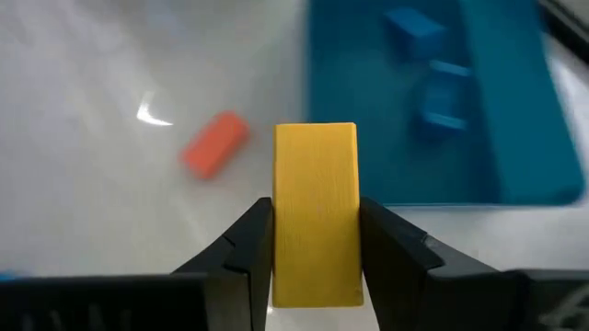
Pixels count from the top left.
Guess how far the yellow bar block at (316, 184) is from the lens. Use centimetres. 9.4 centimetres
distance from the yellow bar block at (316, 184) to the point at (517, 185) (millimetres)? 231 millimetres
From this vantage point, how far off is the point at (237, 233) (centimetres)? 7.6 centimetres
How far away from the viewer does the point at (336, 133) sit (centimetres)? 9.7 centimetres
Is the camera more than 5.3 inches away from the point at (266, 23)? yep
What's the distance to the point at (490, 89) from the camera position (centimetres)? 27.8 centimetres
